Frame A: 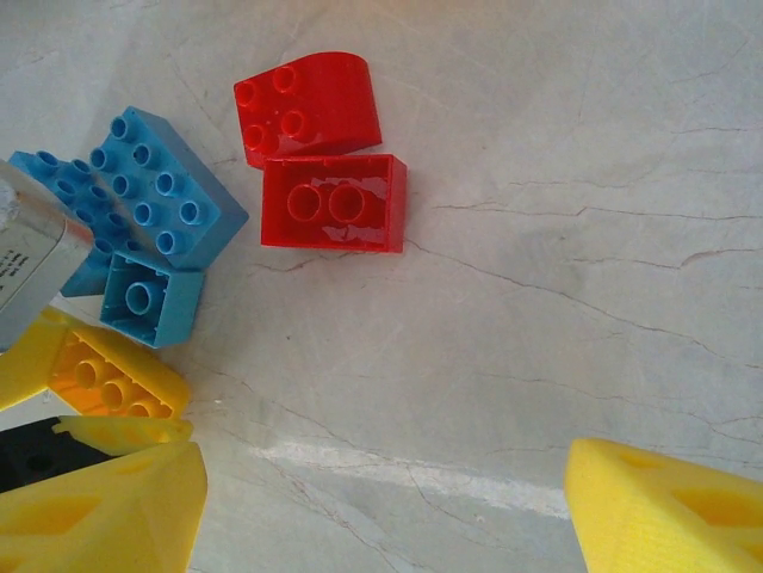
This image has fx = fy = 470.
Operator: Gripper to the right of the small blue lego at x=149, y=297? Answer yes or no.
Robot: Yes
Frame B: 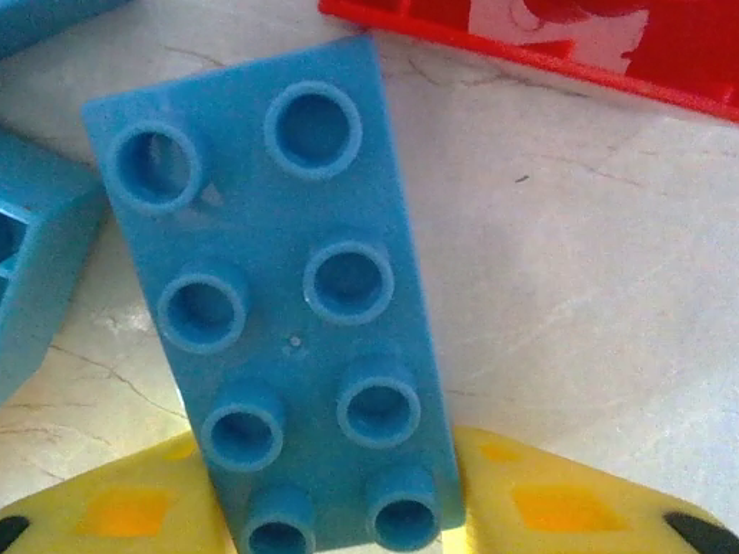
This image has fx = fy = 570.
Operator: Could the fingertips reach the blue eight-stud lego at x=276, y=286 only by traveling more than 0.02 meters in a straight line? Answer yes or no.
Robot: Yes
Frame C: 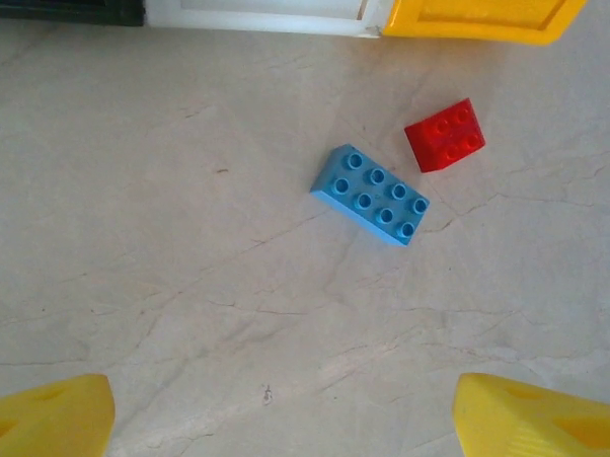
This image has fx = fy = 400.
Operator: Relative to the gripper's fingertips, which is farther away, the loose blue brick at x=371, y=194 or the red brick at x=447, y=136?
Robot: The red brick
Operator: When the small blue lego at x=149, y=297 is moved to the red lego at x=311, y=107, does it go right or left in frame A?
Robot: Right
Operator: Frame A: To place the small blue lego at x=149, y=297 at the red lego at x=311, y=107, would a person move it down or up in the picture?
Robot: Up
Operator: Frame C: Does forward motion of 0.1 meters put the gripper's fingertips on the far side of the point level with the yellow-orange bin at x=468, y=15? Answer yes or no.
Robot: No
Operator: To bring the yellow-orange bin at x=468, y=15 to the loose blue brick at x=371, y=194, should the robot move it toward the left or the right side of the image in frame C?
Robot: Left
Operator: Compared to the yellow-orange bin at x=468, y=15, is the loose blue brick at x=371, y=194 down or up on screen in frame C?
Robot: Down
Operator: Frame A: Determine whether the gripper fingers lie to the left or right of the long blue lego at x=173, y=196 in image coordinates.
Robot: Right
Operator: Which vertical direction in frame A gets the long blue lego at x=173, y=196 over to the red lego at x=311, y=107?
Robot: Up
